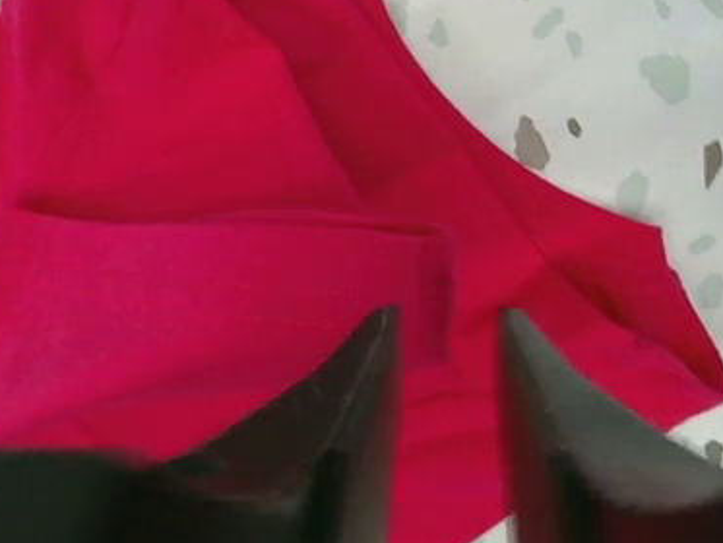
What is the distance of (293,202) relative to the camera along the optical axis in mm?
272

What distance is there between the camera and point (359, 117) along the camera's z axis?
10.65 inches

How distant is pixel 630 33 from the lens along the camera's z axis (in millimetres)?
270

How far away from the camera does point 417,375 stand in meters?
0.283

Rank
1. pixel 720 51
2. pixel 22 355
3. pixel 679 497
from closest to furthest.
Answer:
pixel 679 497, pixel 22 355, pixel 720 51

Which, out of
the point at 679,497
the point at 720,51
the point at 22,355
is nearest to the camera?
the point at 679,497

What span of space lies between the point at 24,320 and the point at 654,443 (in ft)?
0.705

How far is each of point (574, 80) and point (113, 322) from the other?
0.587 feet

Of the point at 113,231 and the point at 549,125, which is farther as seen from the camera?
the point at 549,125

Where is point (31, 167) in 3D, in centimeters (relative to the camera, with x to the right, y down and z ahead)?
(-11.1, -3.6, 27.1)

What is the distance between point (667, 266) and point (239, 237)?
0.163m

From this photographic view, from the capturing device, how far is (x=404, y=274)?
0.867 ft

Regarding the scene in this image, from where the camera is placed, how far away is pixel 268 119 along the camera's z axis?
0.264 meters

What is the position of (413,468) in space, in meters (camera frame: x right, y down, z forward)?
(0.021, 0.077, 0.302)

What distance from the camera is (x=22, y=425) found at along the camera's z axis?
24.9 cm

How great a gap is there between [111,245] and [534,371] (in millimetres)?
176

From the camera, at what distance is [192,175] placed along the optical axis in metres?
0.270

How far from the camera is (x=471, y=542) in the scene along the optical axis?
310 millimetres

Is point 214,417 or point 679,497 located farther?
point 214,417

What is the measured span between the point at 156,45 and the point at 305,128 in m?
0.055

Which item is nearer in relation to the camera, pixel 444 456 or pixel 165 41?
pixel 165 41

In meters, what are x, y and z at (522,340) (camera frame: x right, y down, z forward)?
(0.026, 0.011, 0.120)

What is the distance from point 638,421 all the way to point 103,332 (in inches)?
7.50
